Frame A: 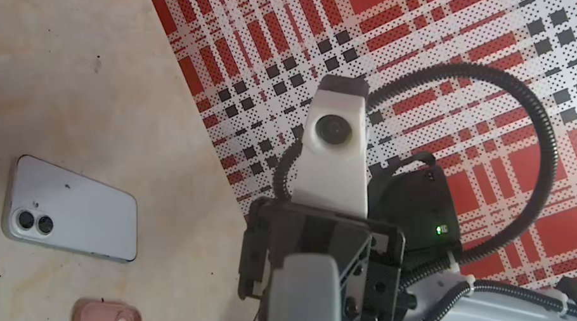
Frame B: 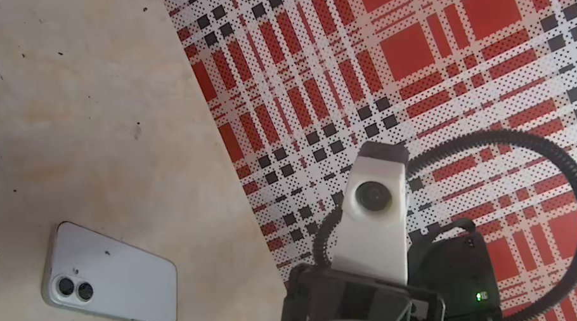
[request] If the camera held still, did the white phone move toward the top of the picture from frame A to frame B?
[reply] no
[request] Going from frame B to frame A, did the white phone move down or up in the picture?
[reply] up
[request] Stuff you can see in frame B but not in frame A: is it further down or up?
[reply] up
